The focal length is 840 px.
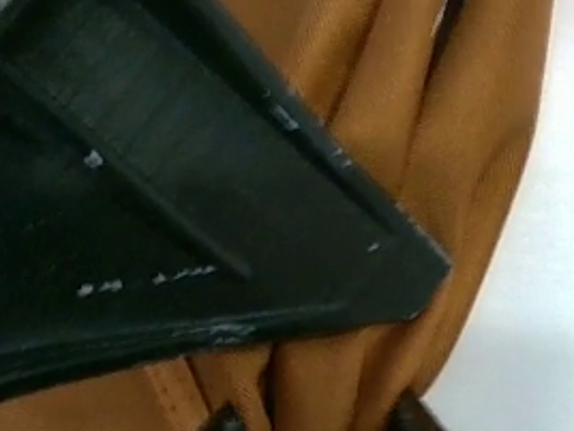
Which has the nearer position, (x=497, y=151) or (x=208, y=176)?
(x=208, y=176)

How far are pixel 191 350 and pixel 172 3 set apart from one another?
0.151ft

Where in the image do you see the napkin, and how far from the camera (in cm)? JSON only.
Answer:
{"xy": [335, 3], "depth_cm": 14.8}

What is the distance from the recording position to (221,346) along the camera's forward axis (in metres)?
0.12

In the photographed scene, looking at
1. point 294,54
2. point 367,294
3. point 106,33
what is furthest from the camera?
point 294,54

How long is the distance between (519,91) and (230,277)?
0.198 ft

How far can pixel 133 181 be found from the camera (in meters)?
0.11

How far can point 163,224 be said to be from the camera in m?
0.11

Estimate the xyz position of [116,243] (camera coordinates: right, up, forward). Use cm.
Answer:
(-2.2, -0.4, 11.1)

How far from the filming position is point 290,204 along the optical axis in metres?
0.12

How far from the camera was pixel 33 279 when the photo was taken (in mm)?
106

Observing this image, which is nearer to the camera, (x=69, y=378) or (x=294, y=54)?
(x=69, y=378)

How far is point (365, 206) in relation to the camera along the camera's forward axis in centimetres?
12.5

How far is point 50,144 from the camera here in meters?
0.10

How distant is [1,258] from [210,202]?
2.8 centimetres

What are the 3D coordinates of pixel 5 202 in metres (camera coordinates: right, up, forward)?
(-0.034, 0.001, 0.104)

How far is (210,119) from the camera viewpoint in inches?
4.43
